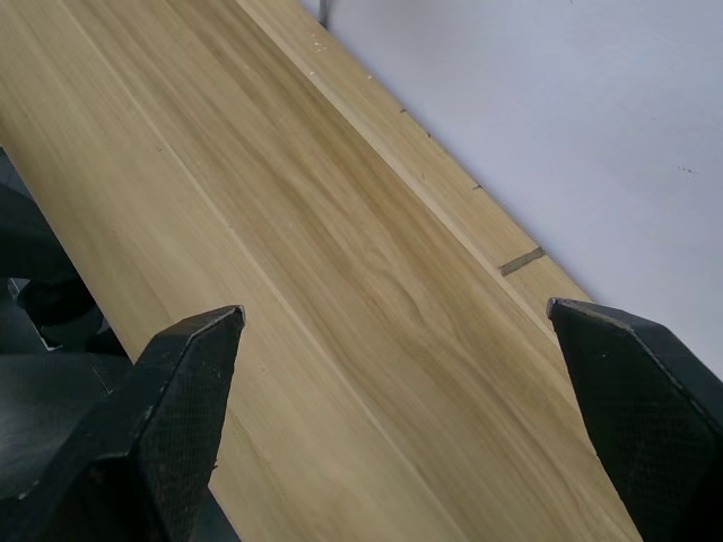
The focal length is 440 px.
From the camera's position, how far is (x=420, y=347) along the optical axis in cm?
28.8

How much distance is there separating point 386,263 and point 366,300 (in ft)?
0.10

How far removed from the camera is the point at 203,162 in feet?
1.05

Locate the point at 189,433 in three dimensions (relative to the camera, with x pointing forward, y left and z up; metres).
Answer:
(0.071, 0.028, -0.027)

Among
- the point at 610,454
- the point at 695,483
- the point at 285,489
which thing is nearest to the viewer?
the point at 695,483

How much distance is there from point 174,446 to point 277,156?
29.4cm

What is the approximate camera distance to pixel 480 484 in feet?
0.85

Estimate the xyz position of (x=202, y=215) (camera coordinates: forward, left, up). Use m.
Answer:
(0.302, 0.110, 0.036)

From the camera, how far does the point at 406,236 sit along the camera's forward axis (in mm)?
321

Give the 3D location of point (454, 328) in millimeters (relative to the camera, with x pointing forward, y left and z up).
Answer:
(296, -62, -40)

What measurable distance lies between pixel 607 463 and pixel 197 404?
7.5 cm

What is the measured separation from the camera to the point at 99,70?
0.34 metres

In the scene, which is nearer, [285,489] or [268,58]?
[285,489]

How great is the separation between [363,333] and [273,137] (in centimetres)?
17.0

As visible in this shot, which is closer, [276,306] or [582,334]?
[582,334]

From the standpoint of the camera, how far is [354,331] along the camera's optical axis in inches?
11.25

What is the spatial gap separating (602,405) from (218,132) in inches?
12.78

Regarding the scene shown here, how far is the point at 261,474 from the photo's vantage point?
0.24 meters

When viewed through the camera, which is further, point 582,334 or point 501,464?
point 501,464

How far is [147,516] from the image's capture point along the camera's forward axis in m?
0.06

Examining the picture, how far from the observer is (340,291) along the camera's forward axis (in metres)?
0.29

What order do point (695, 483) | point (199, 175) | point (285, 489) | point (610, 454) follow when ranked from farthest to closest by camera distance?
point (199, 175) > point (285, 489) > point (610, 454) > point (695, 483)

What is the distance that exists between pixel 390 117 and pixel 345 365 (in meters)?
0.21
